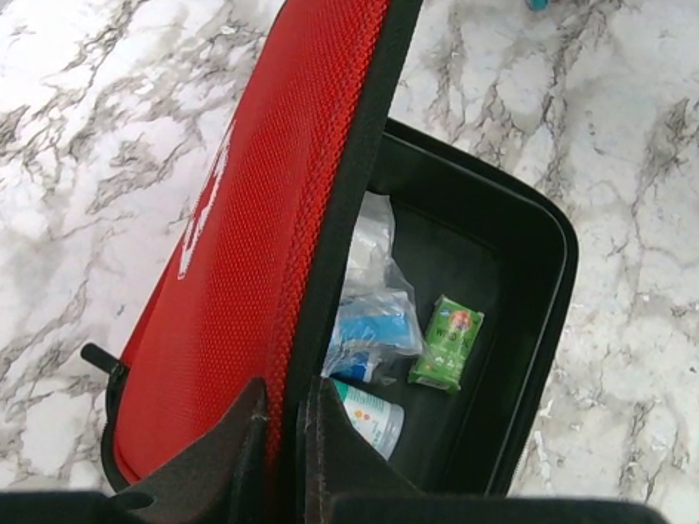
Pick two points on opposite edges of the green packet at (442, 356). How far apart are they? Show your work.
Physical size ≈ 6.1 cm
Edges: (432, 386), (460, 305)
Size in pixels = √((460 − 432)² + (386 − 305)²) = 86 px
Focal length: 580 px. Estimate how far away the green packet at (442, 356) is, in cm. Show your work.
Depth = focal length × physical size ÷ size in pixels = 580 × 6.1 ÷ 86 = 41.1 cm
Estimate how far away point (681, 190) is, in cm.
49.4
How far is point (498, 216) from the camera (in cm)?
39.8
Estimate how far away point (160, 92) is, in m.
0.455
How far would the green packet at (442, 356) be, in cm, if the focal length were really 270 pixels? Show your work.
Depth = focal length × physical size ÷ size in pixels = 270 × 6.1 ÷ 86 = 19.2 cm
